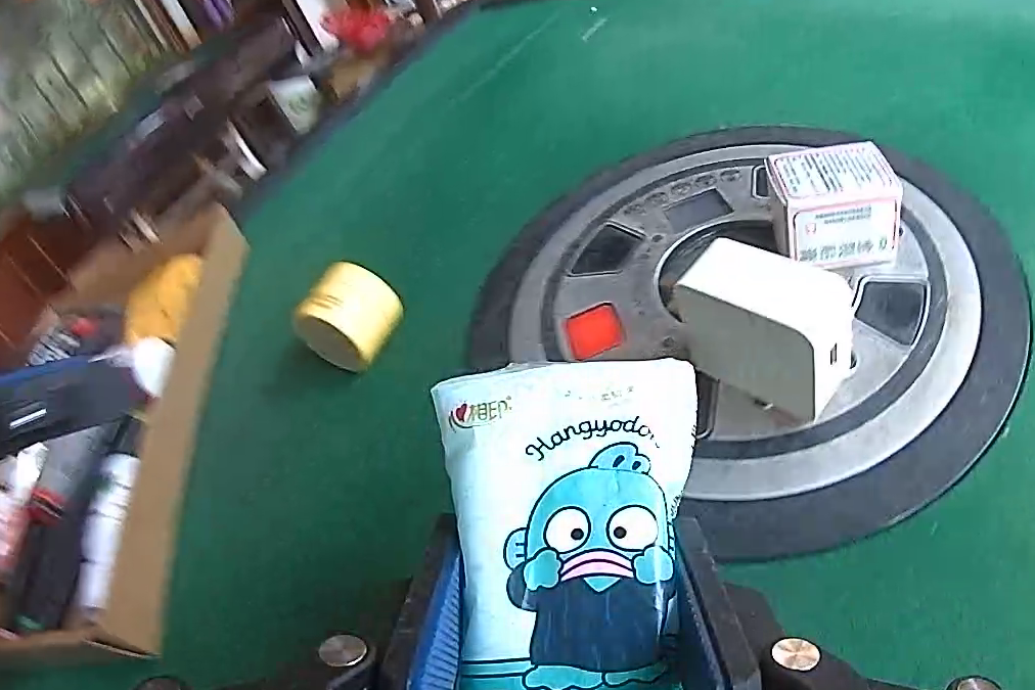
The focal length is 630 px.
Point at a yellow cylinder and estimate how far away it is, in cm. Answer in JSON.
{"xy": [346, 316], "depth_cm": 26.6}
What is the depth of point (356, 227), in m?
0.379
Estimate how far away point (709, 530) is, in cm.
18.2
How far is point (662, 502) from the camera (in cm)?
10.5
